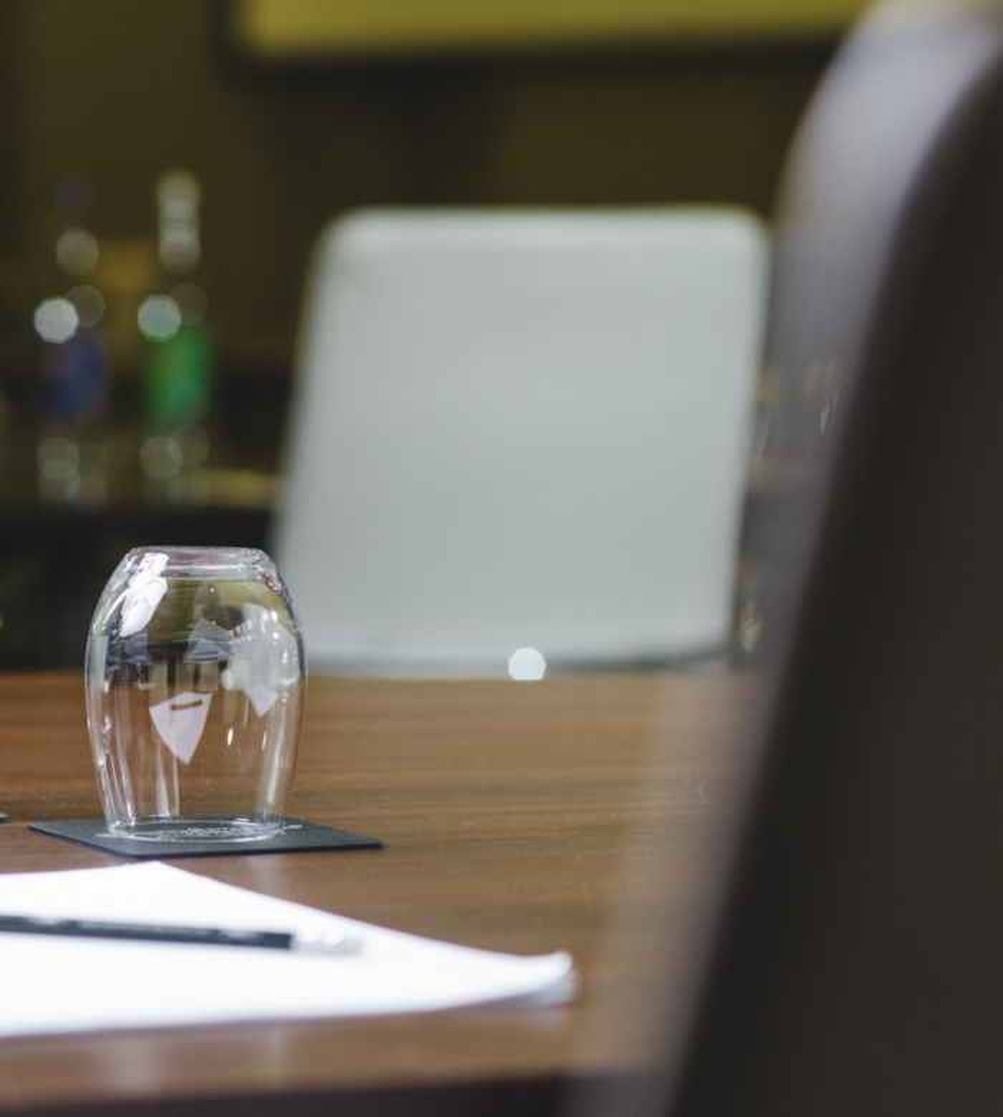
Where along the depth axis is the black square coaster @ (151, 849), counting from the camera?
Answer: The depth is 99.1 cm.
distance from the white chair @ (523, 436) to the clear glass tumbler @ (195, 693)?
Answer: Looks like 145.5 cm.
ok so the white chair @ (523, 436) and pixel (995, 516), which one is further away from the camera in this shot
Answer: Farther: the white chair @ (523, 436)
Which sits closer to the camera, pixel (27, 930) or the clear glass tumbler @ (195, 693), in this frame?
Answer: Pixel (27, 930) is closer.
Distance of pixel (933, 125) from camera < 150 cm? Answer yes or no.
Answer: Yes
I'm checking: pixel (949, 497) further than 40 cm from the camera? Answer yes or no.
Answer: Yes
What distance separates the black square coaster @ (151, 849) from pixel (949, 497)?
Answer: ~45.2 cm
